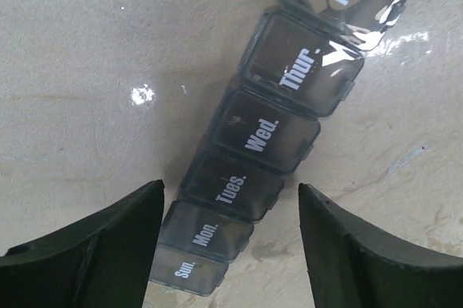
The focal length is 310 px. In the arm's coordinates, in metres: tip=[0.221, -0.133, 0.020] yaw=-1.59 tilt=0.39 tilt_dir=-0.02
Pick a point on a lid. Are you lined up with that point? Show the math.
Lid: at (296, 62)
Going straight down, the gripper lands at: (230, 188)
Gap right in the picture ≈ 0.024 m
Gap up in the picture ≈ 0.063 m
Picture right, in the arm's axes = (cos(yaw), sin(yaw)) = (cos(-1.59), sin(-1.59)) = (-0.019, -1.000)
Picture up, in the arm's axes = (-sin(yaw), cos(yaw)) = (1.000, -0.019)
Move = gap right · picture right + gap up · picture up = 0.024 · (-0.019, -1.000) + 0.063 · (1.000, -0.019) = (0.063, -0.025) m
Goal = tip + move = (0.221, -0.133) + (0.063, -0.025) = (0.284, -0.158) m
Distance to move = √(0.063² + (-0.025)²) = 0.068 m
Lined up (within 0.02 m)? 0.068 ≥ 0.02, so no
